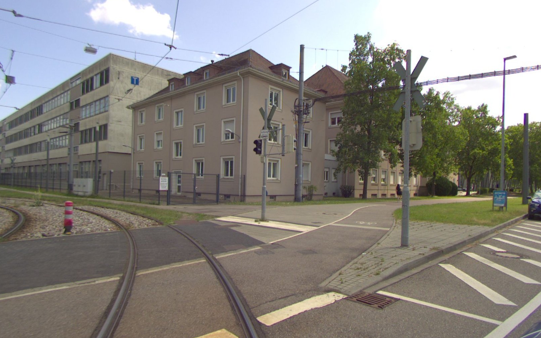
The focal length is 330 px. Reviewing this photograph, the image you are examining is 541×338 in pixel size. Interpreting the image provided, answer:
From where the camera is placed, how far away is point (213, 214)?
45.9ft

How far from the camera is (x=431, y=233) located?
32.2 ft

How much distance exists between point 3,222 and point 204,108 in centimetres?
2101

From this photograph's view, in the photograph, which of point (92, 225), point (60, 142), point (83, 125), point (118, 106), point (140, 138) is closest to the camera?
point (92, 225)

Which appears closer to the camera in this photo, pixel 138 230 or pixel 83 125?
pixel 138 230

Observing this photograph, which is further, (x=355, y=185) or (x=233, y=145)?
(x=355, y=185)

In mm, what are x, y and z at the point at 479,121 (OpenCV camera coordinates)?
(36414, -7925, 59458)

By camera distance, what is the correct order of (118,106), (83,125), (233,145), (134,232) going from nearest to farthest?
(134,232) < (233,145) < (118,106) < (83,125)

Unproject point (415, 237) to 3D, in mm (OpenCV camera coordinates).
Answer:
(3922, 1786, 9054)

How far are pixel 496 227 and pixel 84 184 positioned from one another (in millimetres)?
28232

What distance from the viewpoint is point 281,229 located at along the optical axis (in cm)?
1001

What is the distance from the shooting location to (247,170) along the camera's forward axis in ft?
84.7

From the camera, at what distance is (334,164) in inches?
1640

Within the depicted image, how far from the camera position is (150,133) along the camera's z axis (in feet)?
119

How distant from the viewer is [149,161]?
3614 centimetres

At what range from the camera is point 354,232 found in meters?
9.97

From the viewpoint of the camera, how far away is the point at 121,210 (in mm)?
15829

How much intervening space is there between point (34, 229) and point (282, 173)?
21324 millimetres

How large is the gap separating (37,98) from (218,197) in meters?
67.1

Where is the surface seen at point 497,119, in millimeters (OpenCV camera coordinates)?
(40034, -8442, 60238)

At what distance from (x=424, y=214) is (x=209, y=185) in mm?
18105

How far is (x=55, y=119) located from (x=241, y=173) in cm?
5192

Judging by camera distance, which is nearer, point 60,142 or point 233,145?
point 233,145
